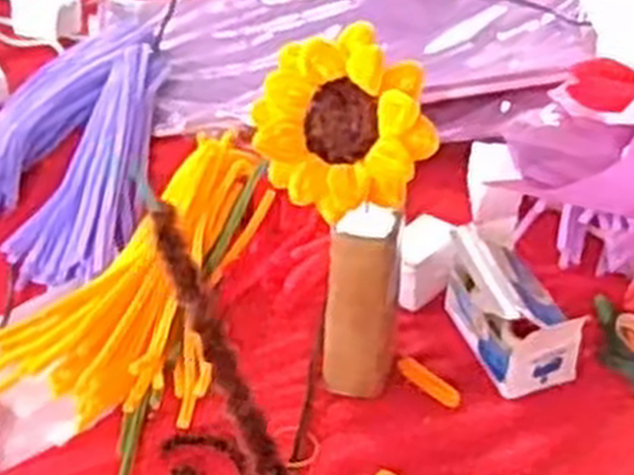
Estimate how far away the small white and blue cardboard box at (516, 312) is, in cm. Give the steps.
Edge pixels: (451, 267), (575, 378)
Physical size ≈ 12.3 cm
Size in pixels = sqrt((575 - 451)^2 + (378 - 267)^2) = 166 px
Focal length ≈ 1110 px
Depth = focal length * physical size / size in pixels = 1110 * 12.3 / 166 = 82.2 cm
